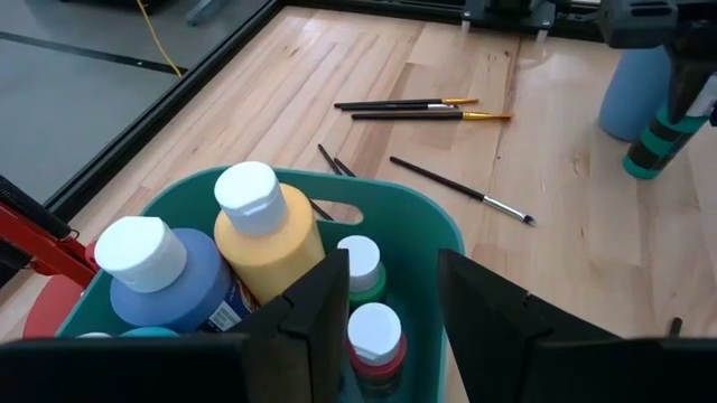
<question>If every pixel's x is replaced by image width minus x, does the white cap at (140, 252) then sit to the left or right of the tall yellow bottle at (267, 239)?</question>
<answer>Right.</answer>
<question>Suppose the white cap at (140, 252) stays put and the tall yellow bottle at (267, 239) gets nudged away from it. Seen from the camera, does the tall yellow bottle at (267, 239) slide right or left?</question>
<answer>Right.</answer>
